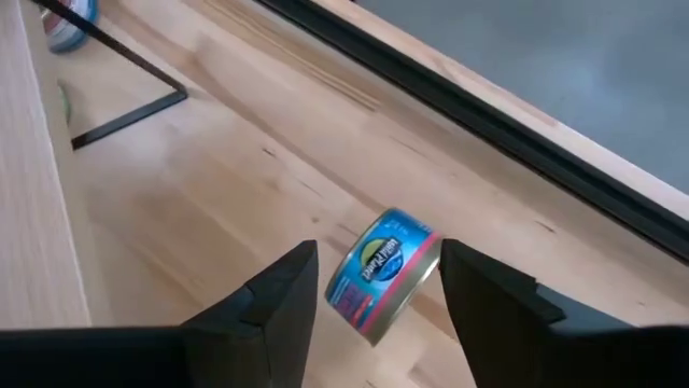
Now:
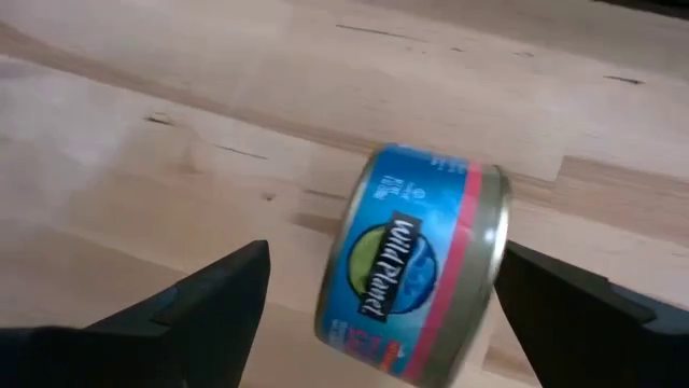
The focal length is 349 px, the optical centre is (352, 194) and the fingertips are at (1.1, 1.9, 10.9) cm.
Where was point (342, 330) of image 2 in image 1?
[346, 284]
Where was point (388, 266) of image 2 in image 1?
[380, 257]
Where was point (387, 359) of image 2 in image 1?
[361, 307]
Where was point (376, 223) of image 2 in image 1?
[381, 236]
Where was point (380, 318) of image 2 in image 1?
[367, 281]
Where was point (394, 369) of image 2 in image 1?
[362, 316]
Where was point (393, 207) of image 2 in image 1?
[392, 233]
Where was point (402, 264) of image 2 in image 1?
[386, 258]
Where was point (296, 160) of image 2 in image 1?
[339, 204]
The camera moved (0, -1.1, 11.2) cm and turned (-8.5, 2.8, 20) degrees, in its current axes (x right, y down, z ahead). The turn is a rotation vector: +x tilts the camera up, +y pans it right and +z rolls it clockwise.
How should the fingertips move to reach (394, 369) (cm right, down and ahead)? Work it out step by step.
In image 1: (362, 316)
Lens distortion: small
Without the rotation = (362, 316) rotated by (8.5, -2.8, -20) degrees = (376, 254)
Parallax in y = 254 - 369 = -115 px
Pixels from centre = 254 - 194 = 60 px
Depth = (focal length * move down - pixels from centre * move ahead) / parallax = (349 * (-1.1) - 60 * 11.2) / (-115) = (-383.9 - 672) / (-115) = -1055.9 / (-115) = 9.2 cm
Right of the camera = (x - centre x) * depth / focal length = (394 - 352) * 9.2 / 349 = 1.1 cm
Down from the camera = (y - centre y) * depth / focal length = (369 - 194) * 9.2 / 349 = 4.6 cm
Offset = (right, down, depth) - fingertips = (1.1, 4.6, 9.2) - (1.1, 1.9, 10.9) = (0.0, 2.7, -1.7) cm
Is that point where the fingertips would close? no
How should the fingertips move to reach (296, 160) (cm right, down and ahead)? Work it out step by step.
In image 1: (339, 204)
Lens distortion: small
Without the rotation = (339, 204) rotated by (8.5, -2.8, -20) degrees = (317, 160)
Parallax in x = 317 - 296 = 21 px
Pixels from centre = 317 - 352 = -35 px
Depth = (focal length * move right - pixels from centre * move ahead) / parallax = (349 * 0 - (-35) * 11.2) / 21 = (0 - (-392)) / 21 = 392 / 21 = 18.7 cm
Right of the camera = (x - centre x) * depth / focal length = (296 - 352) * 18.7 / 349 = -3.0 cm
Down from the camera = (y - centre y) * depth / focal length = (160 - 194) * 18.7 / 349 = -1.8 cm
Offset = (right, down, depth) - fingertips = (-3.0, -1.8, 18.7) - (1.1, 1.9, 10.9) = (-4.1, -3.7, 7.8) cm
Is that point where the fingertips would close? no
